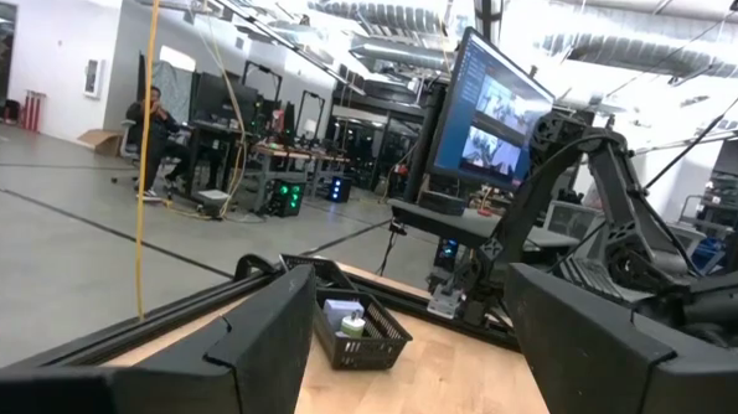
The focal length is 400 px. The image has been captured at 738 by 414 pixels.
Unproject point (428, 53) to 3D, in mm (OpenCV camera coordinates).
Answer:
(863, -2225, 5813)

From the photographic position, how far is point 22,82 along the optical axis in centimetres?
600.8

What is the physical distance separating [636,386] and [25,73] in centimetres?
815.5

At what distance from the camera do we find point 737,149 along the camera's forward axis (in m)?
4.592

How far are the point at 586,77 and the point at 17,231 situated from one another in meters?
6.151

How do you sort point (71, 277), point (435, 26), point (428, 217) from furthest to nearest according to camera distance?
point (435, 26) → point (71, 277) → point (428, 217)

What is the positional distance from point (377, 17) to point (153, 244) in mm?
3749

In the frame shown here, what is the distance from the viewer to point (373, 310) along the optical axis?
0.638m

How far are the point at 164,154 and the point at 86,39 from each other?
308.7 centimetres

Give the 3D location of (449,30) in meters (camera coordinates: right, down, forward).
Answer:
(0.993, -2.179, 4.926)

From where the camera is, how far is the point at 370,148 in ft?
19.892

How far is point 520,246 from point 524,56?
4.915 metres

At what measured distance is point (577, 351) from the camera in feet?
0.246

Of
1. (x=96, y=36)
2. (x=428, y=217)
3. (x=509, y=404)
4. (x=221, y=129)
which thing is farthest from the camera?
(x=96, y=36)

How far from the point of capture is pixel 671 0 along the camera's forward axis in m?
3.869

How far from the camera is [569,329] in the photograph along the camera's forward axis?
77 millimetres

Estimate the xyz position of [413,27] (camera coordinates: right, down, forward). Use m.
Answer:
(0.554, -2.230, 4.976)

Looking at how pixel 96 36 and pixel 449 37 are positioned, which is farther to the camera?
pixel 96 36

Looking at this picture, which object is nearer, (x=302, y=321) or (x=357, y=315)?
(x=302, y=321)

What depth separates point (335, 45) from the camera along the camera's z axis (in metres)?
5.968

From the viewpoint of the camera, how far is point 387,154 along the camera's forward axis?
239.72 inches

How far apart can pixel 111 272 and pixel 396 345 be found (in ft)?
8.398

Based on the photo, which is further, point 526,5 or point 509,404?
point 526,5
